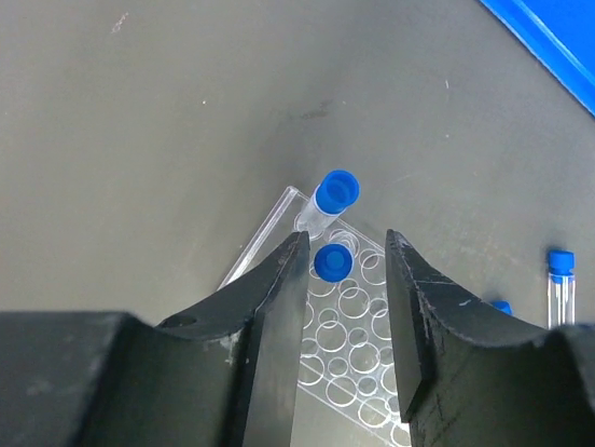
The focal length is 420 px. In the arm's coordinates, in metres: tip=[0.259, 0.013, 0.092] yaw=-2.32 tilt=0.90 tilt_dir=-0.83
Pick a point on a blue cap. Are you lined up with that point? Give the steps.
Blue cap: pixel (338, 190)
Where the gripper would land if it went straight down: (332, 228)
Error right in the image ≈ -0.003 m
Error up in the image ≈ 0.018 m
Image right, in the arm's axes = (cos(yaw), sin(yaw)) = (cos(-2.32), sin(-2.32)) = (-0.681, -0.732)
Image up, in the arm's axes = (-sin(yaw), cos(yaw)) = (0.732, -0.681)
Move = error right × image right + error up × image up = -0.003 × (-0.681, -0.732) + 0.018 × (0.732, -0.681) = (0.015, -0.010) m
Goal = tip + move = (0.259, 0.013) + (0.015, -0.010) = (0.274, 0.003) m
Distance to move = √(0.015² + (-0.010)²) = 0.018 m
Lined up (within 0.02 m)? 0.018 < 0.02, so yes
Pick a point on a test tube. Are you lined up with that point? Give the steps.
Test tube: pixel (561, 260)
Where the gripper would land if it went straight down: (332, 228)
Error right in the image ≈ 0.124 m
Error up in the image ≈ -0.019 m
Image right, in the arm's axes = (cos(yaw), sin(yaw)) = (cos(-2.32), sin(-2.32)) = (-0.681, -0.732)
Image up, in the arm's axes = (-sin(yaw), cos(yaw)) = (0.732, -0.681)
Move = error right × image right + error up × image up = 0.124 × (-0.681, -0.732) + (-0.019) × (0.732, -0.681) = (-0.098, -0.078) m
Goal = tip + move = (0.259, 0.013) + (-0.098, -0.078) = (0.161, -0.065) m
Distance to move = √((-0.098)² + (-0.078)²) = 0.125 m
Lined up (within 0.02 m)? 0.125 ≥ 0.02, so no
